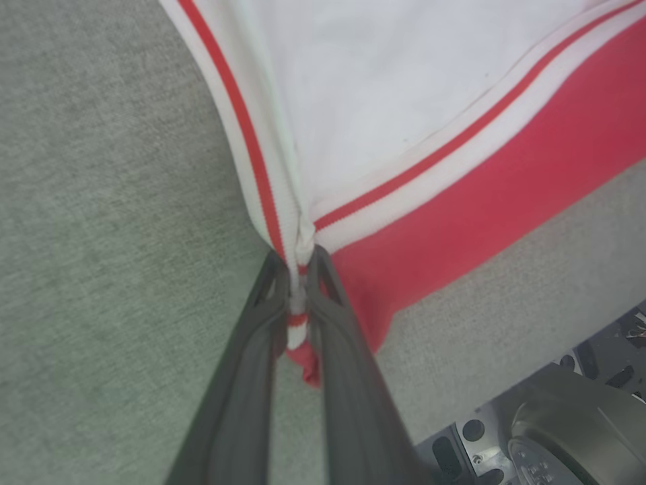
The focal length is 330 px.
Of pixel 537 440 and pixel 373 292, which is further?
pixel 537 440

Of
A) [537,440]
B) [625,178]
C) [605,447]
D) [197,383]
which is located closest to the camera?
[197,383]

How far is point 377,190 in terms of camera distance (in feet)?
0.377

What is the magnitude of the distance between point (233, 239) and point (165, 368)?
0.048 m

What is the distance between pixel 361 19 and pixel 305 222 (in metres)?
0.067

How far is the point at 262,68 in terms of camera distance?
0.316 ft

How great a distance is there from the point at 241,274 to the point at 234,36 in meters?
0.072

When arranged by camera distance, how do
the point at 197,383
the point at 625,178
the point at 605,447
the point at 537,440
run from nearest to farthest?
1. the point at 197,383
2. the point at 625,178
3. the point at 605,447
4. the point at 537,440

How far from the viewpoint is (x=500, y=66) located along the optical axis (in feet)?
0.385

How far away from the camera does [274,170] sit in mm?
102

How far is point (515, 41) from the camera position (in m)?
0.116

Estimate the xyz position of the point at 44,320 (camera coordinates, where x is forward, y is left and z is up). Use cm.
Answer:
(9.3, 8.3, -2.4)

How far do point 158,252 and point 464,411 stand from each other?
13.9 centimetres

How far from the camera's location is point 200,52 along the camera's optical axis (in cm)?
9.1

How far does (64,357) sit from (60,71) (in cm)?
8.5

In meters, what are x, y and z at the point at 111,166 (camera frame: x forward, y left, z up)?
(0.091, 0.061, 0.022)

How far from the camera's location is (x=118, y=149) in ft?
0.297

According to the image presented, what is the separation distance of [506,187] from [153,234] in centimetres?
12.6

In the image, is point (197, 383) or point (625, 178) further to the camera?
point (625, 178)

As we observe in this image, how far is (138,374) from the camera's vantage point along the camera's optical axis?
0.341ft

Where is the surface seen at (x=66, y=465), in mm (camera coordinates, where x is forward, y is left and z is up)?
(104, 86, -75)

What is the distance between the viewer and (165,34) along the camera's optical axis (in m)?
0.089

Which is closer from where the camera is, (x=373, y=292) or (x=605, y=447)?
(x=373, y=292)
